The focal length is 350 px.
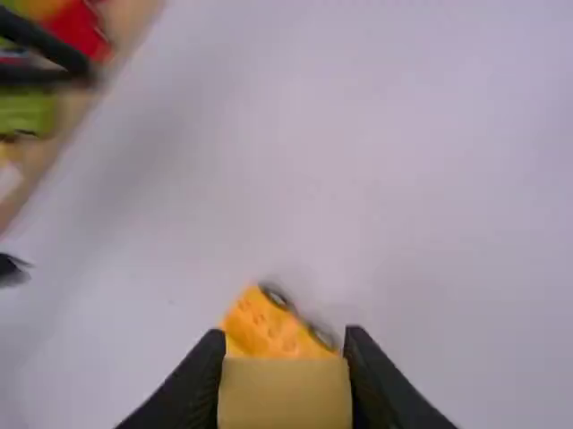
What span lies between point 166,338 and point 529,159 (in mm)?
351

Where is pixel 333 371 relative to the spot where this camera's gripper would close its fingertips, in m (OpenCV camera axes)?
(0.011, 0.003, -0.007)

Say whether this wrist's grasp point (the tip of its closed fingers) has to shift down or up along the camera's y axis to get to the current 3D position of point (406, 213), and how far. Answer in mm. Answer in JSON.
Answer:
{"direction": "up", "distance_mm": 39}

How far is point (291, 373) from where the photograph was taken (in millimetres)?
86

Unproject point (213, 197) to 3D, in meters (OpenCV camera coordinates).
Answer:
(-0.074, -0.021, 0.351)

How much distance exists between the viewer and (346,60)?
1.120 feet

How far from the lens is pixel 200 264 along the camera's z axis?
0.34 metres

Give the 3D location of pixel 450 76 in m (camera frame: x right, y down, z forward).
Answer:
(0.144, -0.126, 0.307)

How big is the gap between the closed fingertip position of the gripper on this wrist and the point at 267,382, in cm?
1.4

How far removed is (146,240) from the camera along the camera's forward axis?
36.4 cm

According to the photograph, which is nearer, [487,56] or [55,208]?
[487,56]

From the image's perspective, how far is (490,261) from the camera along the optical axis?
26.6cm

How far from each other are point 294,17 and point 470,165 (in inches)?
9.40

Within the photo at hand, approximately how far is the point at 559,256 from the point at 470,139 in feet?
0.36

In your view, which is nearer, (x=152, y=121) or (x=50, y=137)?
(x=152, y=121)

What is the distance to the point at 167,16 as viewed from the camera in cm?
42.7

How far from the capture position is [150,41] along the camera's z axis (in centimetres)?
42.6

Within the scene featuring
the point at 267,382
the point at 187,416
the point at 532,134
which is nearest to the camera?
the point at 187,416

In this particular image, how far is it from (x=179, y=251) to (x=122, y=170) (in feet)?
0.41

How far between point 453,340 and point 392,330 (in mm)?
44

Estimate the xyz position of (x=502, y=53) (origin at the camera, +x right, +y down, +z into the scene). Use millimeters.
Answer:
(185, -142, 298)

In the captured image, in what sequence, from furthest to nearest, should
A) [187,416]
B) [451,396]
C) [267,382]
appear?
[451,396]
[267,382]
[187,416]

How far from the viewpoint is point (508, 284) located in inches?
10.20

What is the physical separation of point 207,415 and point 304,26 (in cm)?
38.3

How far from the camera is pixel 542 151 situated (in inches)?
10.72

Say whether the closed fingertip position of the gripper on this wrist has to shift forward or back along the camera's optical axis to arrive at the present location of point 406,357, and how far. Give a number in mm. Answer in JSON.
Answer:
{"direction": "forward", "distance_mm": 174}

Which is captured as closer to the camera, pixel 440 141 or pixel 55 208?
pixel 440 141
